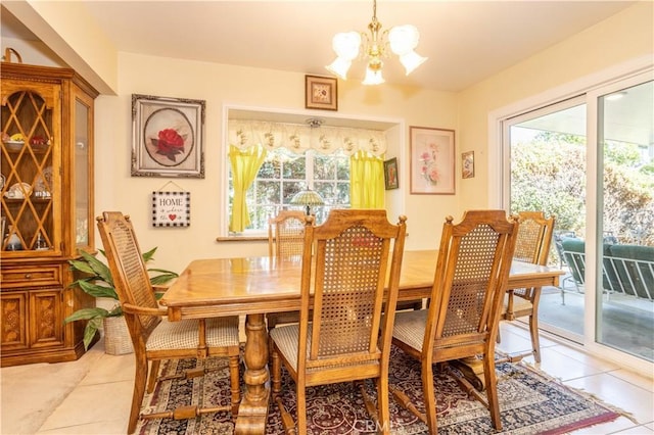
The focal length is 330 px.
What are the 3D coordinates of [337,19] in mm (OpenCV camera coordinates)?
(79, -1461, 2436)

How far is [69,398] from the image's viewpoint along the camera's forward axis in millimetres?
1924

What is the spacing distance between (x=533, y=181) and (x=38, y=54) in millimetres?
4468

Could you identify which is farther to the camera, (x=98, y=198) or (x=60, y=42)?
(x=98, y=198)

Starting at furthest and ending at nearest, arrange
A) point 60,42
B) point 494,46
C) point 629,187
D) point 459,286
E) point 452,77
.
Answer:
point 452,77 > point 494,46 > point 629,187 > point 60,42 > point 459,286

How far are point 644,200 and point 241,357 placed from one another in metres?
3.08

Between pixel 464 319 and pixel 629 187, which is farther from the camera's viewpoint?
pixel 629 187

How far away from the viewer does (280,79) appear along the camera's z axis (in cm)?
334

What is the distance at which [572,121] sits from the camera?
282 cm

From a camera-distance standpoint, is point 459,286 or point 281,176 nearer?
point 459,286

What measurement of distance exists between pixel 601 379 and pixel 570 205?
4.56 ft

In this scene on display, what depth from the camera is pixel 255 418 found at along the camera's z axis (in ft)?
5.07

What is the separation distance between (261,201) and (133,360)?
73.7 inches

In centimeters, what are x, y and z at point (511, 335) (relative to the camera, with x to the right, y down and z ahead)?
(161, 103, 288)

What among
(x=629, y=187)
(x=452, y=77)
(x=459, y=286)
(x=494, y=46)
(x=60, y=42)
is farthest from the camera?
(x=452, y=77)

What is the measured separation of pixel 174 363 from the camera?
2367 mm

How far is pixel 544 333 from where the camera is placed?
9.75 feet

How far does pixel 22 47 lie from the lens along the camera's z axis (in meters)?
2.63

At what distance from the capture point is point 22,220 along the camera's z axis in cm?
241

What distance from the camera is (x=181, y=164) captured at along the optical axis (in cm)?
307

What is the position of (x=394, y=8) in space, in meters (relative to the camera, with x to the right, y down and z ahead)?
(0.47, -1.45, 2.28)

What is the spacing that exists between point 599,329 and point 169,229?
369 cm

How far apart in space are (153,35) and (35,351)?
2555 millimetres
